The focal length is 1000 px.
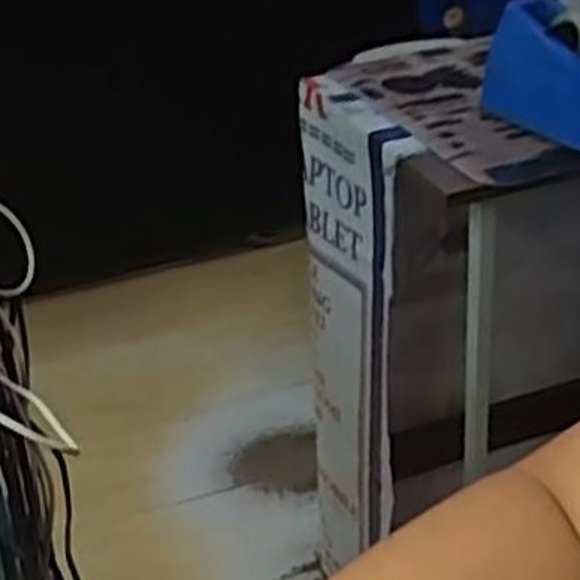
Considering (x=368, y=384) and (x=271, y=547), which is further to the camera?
(x=271, y=547)

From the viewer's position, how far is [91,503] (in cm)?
136.6

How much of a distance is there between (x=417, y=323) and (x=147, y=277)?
2.901 ft

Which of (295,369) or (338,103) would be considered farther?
(295,369)

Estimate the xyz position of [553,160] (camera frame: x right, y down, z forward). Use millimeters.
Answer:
(197, -97, 766)

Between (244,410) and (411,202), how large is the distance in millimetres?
631

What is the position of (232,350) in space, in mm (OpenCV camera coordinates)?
(-104, 109, 1782)

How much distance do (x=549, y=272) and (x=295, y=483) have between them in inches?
19.72

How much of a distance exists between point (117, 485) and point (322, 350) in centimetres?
50.7

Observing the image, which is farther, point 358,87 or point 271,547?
point 271,547

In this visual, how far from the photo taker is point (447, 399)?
1197mm

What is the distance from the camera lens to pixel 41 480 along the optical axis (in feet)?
1.905

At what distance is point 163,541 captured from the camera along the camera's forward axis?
1.332 meters

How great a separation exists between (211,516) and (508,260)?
21.90 inches

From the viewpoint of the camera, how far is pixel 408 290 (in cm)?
110.6

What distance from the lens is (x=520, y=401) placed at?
4.140ft

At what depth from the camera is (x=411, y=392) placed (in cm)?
116.9

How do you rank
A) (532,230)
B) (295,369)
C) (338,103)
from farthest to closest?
(295,369) > (532,230) > (338,103)

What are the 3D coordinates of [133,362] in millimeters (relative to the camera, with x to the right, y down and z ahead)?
(-270, 125, 1701)

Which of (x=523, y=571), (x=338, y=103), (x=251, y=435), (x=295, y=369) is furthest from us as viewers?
(x=295, y=369)

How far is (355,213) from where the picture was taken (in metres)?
0.900

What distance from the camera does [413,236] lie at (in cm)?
107.2

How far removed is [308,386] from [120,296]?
458 millimetres
